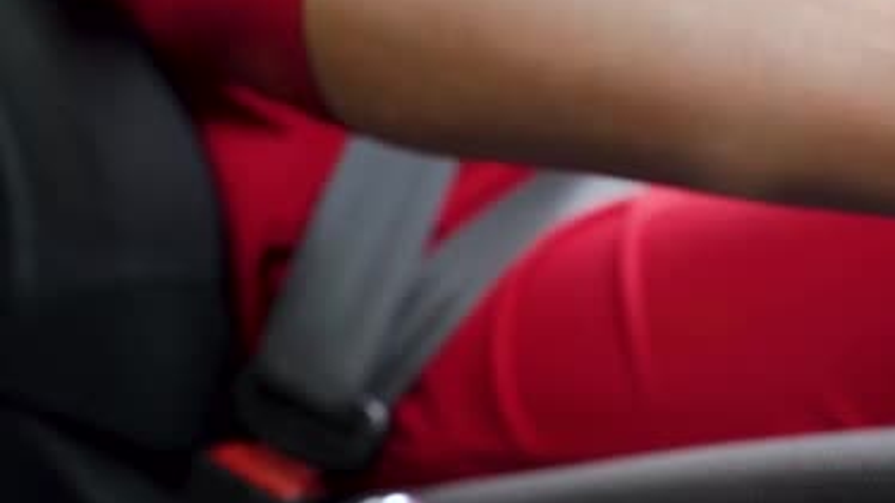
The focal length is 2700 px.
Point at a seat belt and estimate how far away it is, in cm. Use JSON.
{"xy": [386, 293], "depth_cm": 116.4}
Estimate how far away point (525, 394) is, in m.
1.171
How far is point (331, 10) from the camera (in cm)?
95.0
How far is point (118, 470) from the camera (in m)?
1.191
